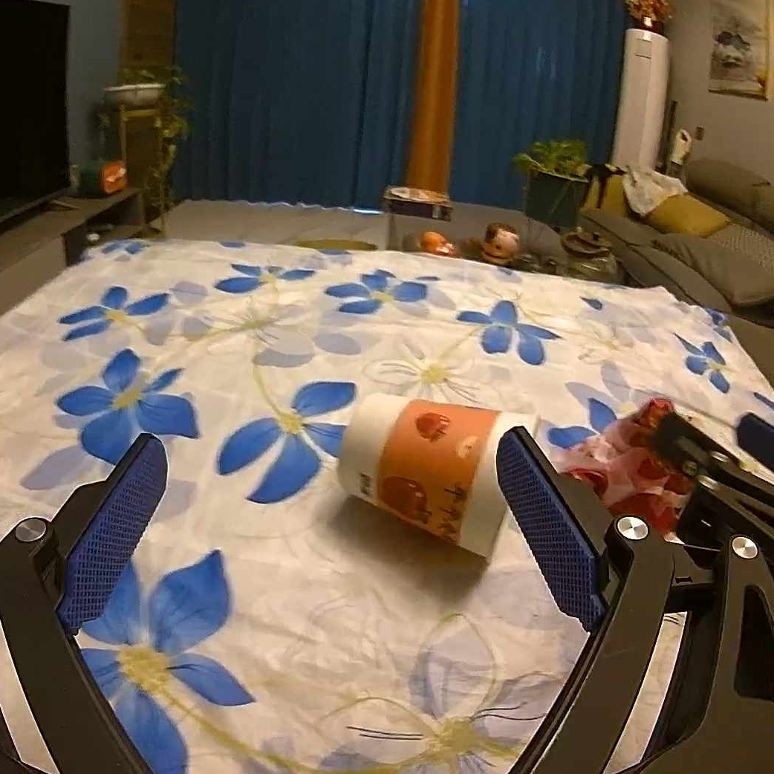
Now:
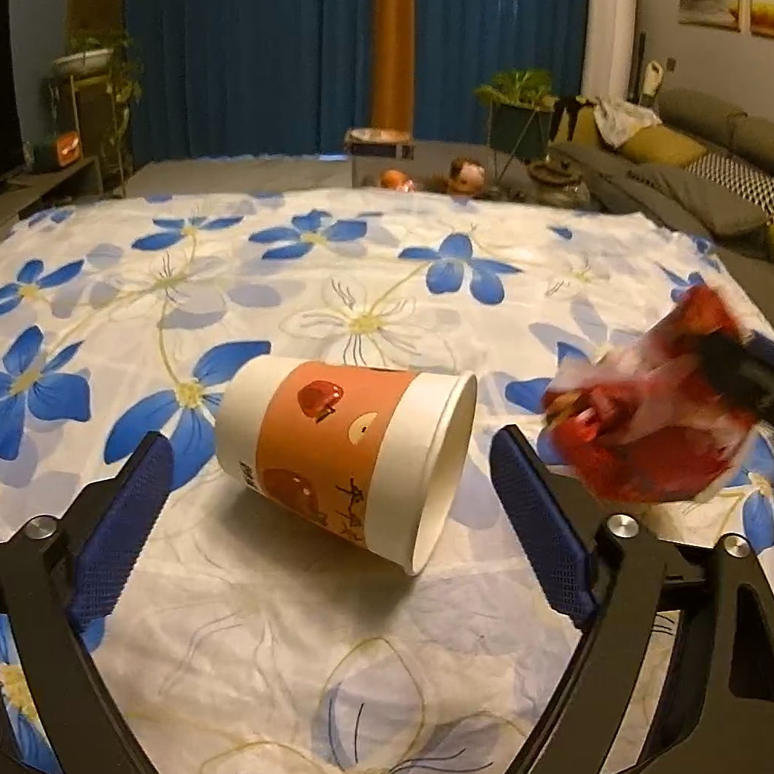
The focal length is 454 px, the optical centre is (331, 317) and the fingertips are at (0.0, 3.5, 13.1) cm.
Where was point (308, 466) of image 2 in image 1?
[423, 475]
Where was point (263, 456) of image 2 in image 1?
[385, 467]
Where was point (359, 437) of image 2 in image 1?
[465, 453]
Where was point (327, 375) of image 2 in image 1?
[434, 409]
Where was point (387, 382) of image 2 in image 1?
[479, 416]
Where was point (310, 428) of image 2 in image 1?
[425, 446]
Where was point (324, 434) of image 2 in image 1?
[437, 450]
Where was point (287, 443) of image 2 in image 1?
[408, 456]
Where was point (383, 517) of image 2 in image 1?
[475, 517]
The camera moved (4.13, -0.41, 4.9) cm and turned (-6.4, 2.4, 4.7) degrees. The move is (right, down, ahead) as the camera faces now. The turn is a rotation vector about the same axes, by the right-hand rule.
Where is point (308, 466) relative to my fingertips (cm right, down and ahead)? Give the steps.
Same point in image 1: (423, 475)
Lens distortion: too large to triangulate
Depth by eye ≈ 13.5 cm
Right of the camera ≈ -0.7 cm
Down from the camera ≈ 4.6 cm
From the fingertips = (right, down, depth) − fingertips = (-0.7, 4.6, 13.5) − (0.0, 3.5, 13.1) = (-0.7, 1.1, 0.4) cm
Between the fingers? maybe
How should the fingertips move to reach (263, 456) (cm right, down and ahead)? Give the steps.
Same point in image 1: (385, 467)
Lens distortion: small
With the camera's turn undone = (385, 467) rotated by (6.4, -2.4, -4.7) degrees = (374, 408)
Parallax in x = 374 − 263 = 111 px
Pixels from centre = 374 − 331 = 43 px
Depth = (focal length × move right − pixels from centre × move ahead) / parallax = (454 × 4.13 − 43 × 4.9) / 111 = (1875.02 − 210.7) / 111 = 1664.32 / 111 = 15.0 cm
Right of the camera ≈ -2.3 cm
Down from the camera ≈ 4.8 cm
From the fingertips = (right, down, depth) − fingertips = (-2.3, 4.8, 15.0) − (0.0, 3.5, 13.1) = (-2.3, 1.3, 1.9) cm
Between the fingers? no
